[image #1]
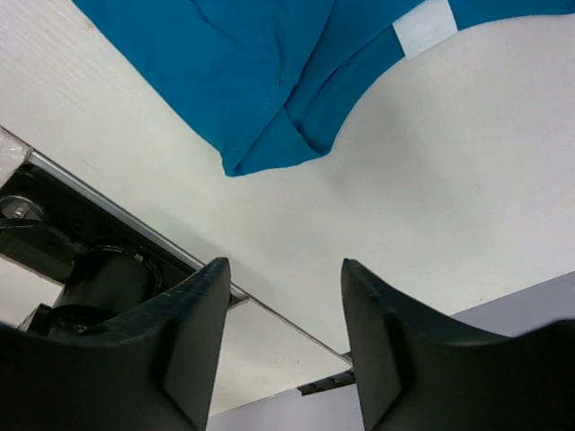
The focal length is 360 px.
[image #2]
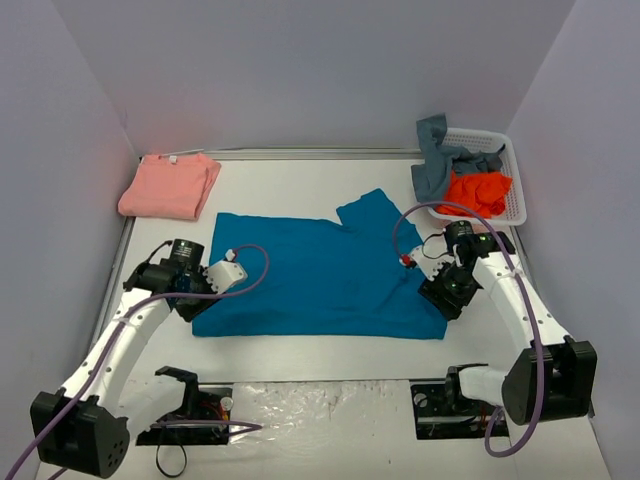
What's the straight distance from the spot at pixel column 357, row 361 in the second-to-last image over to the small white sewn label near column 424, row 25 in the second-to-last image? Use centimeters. 15.5 centimetres.
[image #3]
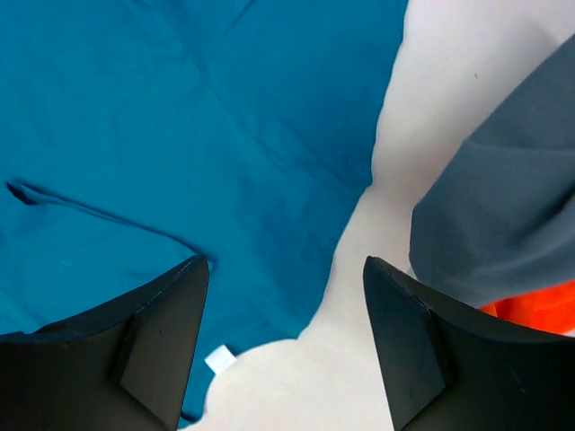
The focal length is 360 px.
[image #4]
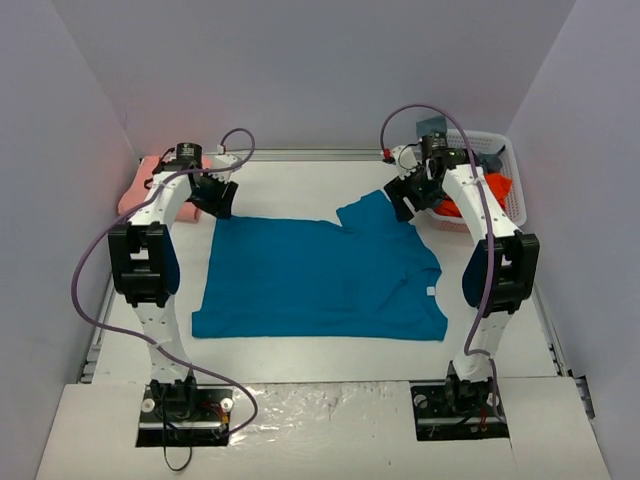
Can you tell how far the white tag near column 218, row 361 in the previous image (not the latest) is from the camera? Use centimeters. 32.8 centimetres.
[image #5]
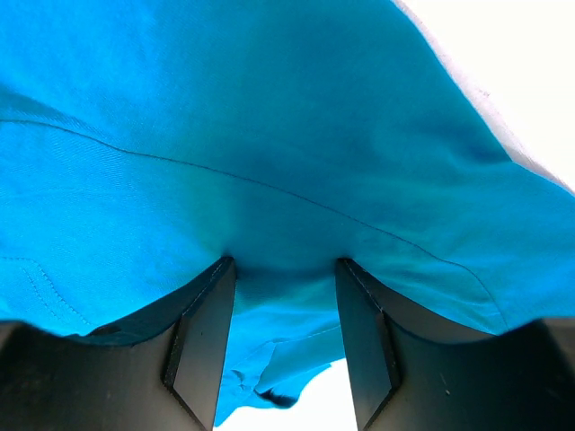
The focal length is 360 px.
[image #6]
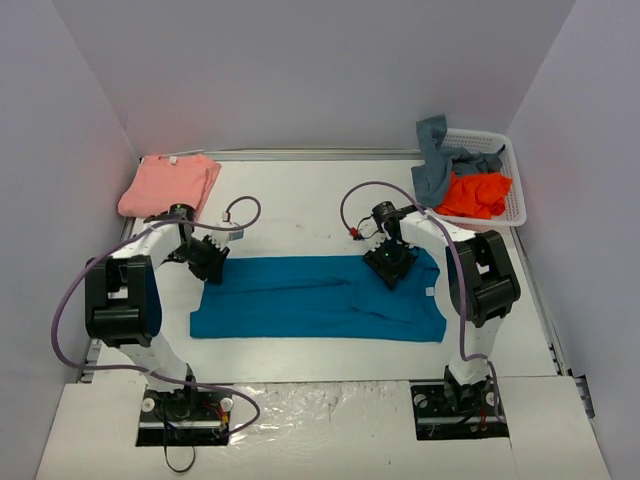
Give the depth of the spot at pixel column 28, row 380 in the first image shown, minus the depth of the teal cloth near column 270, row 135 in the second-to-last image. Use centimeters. -6.5 centimetres.
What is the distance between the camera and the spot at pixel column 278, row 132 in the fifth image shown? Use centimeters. 10.5 centimetres.
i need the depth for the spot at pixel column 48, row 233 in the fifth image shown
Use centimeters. 13.6 centimetres.
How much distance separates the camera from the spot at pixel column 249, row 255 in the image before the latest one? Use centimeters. 14.4 centimetres.
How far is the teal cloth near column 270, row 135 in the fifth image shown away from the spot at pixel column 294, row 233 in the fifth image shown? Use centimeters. 4.3 centimetres.
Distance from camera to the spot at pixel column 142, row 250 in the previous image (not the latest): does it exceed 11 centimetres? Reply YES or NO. YES.
